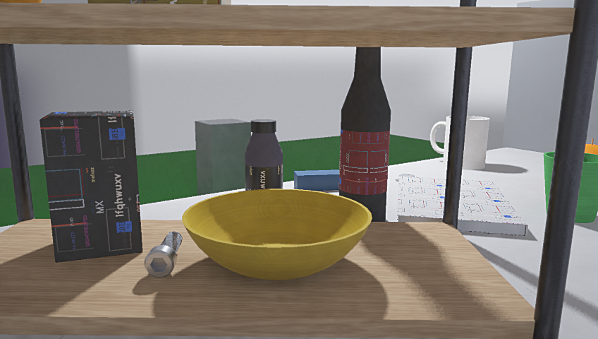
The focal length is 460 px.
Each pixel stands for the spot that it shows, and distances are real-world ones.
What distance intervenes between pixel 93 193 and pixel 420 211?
37.3 centimetres

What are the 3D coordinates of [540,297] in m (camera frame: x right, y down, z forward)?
(0.167, 0.088, 0.319)

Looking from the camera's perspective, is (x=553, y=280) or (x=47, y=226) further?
(x=47, y=226)

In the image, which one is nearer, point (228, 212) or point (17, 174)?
point (228, 212)

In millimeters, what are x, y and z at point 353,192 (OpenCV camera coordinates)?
(66, 28, 555)

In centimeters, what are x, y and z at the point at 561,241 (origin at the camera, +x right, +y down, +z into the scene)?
(17.3, 4.7, 30.4)

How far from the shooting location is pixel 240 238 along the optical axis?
1.484ft

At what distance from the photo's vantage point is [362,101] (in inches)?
21.03

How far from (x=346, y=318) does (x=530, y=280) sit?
20.2cm

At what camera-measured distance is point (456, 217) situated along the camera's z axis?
20.71 inches

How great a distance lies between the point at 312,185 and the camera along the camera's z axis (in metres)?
0.720

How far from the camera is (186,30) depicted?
30.0 cm

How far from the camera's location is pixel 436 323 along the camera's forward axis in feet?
1.068

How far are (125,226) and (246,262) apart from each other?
0.149 meters

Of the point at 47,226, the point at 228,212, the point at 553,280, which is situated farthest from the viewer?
the point at 47,226

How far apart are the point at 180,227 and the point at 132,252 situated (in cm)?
8.1

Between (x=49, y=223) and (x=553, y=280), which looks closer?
(x=553, y=280)

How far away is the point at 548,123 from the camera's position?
1.060 metres

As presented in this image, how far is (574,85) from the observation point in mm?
285

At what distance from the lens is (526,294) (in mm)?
394

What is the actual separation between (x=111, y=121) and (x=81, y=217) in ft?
0.298

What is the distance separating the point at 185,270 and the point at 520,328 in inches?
10.54

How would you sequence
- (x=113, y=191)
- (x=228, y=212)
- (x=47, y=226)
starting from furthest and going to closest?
(x=47, y=226), (x=228, y=212), (x=113, y=191)
